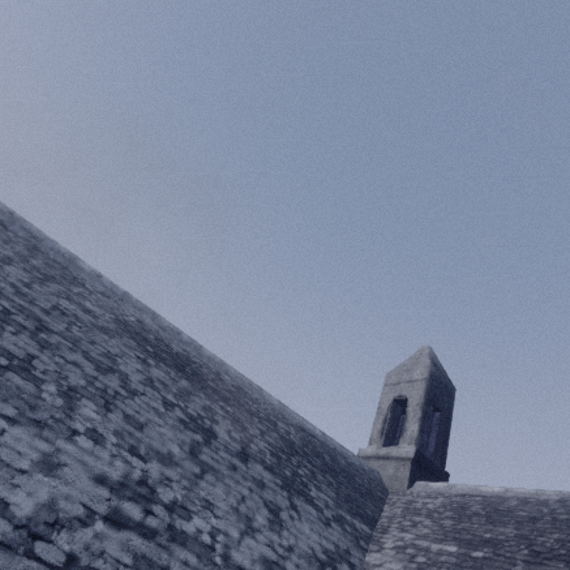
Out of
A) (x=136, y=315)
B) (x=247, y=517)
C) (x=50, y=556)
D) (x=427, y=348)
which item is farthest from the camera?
(x=427, y=348)

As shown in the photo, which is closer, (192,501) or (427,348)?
(192,501)

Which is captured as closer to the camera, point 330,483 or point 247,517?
point 247,517

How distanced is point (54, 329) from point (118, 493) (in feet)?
8.46

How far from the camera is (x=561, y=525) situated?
6565 mm

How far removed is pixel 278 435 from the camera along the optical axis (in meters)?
8.56

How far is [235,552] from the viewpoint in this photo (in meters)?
5.32

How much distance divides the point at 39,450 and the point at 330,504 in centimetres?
513

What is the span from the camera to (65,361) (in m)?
5.75

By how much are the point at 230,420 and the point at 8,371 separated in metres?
3.72

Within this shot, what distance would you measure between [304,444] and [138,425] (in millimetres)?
4263

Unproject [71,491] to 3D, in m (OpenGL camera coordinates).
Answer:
(-2.03, -1.93, -4.37)

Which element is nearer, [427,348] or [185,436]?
[185,436]

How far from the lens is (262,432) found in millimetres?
8166

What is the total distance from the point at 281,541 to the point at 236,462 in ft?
3.96

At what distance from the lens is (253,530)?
5837mm

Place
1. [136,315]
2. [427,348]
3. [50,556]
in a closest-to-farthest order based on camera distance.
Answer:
[50,556] < [136,315] < [427,348]

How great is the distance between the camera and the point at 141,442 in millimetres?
5556

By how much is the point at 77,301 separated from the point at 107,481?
3.43m

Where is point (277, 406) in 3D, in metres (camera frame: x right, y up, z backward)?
(-0.15, -2.59, -9.61)

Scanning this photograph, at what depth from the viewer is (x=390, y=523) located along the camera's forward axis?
27.4 feet

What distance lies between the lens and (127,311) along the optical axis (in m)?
8.20

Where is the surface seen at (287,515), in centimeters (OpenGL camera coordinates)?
(6, -332, -662)
